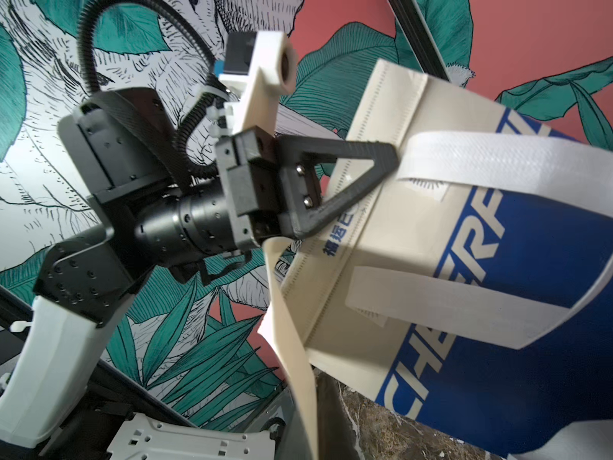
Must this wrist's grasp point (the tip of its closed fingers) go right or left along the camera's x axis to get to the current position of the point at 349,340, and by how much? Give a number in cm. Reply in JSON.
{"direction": "right", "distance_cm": 2.7}

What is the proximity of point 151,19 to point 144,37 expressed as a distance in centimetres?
3.4

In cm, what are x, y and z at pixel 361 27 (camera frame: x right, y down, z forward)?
(13.0, -44.0, 60.7)

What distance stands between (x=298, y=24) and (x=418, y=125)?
54.0cm

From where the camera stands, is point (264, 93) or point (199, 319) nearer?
point (264, 93)

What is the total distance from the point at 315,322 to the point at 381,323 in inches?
1.81

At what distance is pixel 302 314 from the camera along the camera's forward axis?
182 mm

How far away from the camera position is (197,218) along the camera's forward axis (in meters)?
0.191

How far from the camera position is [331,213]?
170mm

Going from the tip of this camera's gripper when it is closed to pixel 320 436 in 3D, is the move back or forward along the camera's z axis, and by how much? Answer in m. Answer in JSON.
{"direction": "back", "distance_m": 0.030}

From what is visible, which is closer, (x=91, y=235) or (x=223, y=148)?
(x=223, y=148)

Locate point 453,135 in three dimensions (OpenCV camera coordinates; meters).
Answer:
(0.088, -0.053, 0.153)

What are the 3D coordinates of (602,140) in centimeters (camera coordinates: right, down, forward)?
(58.1, -16.3, 49.0)

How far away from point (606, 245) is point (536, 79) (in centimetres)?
54.1

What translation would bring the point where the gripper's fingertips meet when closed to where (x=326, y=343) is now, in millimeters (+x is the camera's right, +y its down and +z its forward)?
(11, 23, 87)

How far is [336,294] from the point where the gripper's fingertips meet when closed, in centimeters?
8.8

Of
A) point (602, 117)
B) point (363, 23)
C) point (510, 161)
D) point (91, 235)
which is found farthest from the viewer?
point (363, 23)

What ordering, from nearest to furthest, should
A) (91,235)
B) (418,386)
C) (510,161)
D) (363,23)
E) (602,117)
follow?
(510,161), (418,386), (91,235), (602,117), (363,23)

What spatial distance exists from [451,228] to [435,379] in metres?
0.097

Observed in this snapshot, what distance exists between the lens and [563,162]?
0.136 metres

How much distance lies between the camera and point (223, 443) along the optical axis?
33.1 cm

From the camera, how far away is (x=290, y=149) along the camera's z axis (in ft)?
0.569

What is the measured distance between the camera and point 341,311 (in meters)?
0.179

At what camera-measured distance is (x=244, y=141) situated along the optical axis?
15.5 cm

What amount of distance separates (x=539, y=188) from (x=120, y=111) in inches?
10.17

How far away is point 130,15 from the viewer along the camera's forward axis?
481 millimetres

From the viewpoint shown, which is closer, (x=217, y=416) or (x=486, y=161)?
(x=486, y=161)
